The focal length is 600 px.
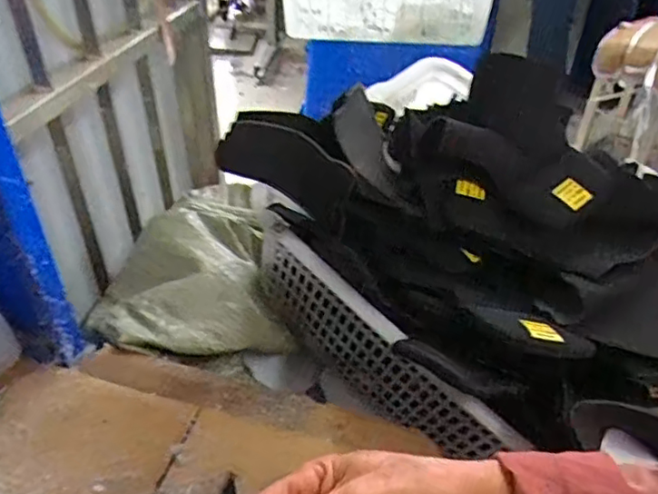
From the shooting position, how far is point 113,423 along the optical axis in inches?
21.48

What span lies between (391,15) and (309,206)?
1.615 metres

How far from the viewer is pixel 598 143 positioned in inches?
79.38

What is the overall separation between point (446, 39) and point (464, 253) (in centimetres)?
169.5

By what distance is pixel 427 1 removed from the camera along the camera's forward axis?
6.655ft

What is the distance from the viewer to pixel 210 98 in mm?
1033

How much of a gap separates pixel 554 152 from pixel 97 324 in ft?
1.720

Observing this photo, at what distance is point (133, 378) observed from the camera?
59.6 centimetres

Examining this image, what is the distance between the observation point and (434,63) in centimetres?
84.8

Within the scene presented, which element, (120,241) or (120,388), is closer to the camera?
(120,388)

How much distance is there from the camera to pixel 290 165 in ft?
2.030

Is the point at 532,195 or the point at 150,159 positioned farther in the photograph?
the point at 150,159

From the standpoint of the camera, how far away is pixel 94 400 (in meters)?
0.565

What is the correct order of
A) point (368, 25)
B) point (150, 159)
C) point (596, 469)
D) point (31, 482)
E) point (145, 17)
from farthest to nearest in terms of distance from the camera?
1. point (368, 25)
2. point (150, 159)
3. point (145, 17)
4. point (31, 482)
5. point (596, 469)

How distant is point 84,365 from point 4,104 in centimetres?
31.6

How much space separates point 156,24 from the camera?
2.802 feet

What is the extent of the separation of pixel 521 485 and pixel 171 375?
38.6 cm

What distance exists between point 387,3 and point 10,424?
1857 mm

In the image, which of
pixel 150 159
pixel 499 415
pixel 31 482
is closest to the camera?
pixel 31 482

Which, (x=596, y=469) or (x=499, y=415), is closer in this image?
(x=596, y=469)

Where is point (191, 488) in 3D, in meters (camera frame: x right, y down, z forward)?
(-0.114, 0.201, 0.497)

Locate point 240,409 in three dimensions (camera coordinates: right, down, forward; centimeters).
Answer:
(-8.4, 15.3, 56.4)

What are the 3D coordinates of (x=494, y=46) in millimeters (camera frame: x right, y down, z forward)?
(542, -658, 1991)
